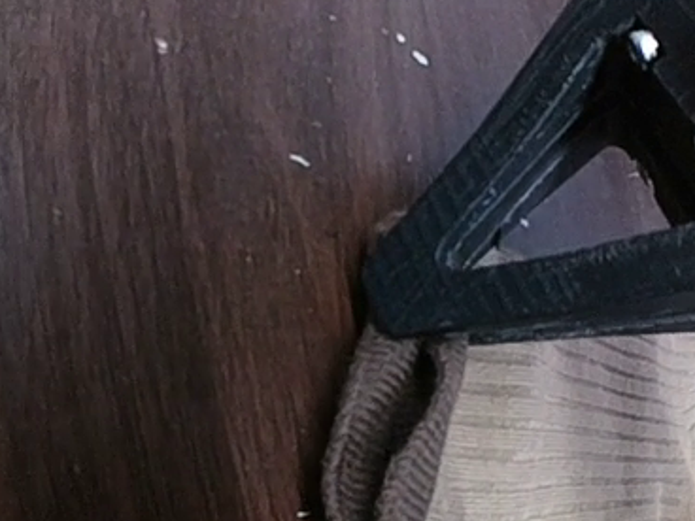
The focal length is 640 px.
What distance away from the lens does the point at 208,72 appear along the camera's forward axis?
4.43 inches

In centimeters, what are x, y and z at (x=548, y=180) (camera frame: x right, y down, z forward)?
(3.9, -1.6, 12.0)

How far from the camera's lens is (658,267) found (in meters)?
0.09

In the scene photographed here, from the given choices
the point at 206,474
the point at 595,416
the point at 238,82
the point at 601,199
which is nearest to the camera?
the point at 206,474

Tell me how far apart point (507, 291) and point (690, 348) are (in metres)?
0.15

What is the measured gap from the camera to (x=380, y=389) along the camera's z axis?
0.384 ft

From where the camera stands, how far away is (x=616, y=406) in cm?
17.1

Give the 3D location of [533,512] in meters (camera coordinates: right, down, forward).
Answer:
(0.043, 0.060, 0.138)

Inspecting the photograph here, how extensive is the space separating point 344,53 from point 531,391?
0.09 meters

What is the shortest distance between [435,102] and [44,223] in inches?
3.85

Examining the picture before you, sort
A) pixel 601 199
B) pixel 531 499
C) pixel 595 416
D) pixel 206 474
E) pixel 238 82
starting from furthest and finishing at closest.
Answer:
pixel 601 199, pixel 595 416, pixel 531 499, pixel 238 82, pixel 206 474

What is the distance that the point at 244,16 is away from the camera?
12.1 centimetres

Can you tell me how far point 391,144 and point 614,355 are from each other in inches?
3.72

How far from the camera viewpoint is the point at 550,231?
0.17m

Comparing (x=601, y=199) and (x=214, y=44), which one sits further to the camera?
(x=601, y=199)

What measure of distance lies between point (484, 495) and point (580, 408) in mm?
46

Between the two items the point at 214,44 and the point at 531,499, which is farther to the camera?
the point at 531,499

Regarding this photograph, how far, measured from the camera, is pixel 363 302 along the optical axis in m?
0.12

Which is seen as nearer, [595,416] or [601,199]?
[595,416]

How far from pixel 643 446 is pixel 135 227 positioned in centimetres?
15.9

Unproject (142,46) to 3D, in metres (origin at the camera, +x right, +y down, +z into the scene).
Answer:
(-0.037, -0.037, 0.105)

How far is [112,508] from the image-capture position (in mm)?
85

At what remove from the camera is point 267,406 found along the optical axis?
0.11 metres
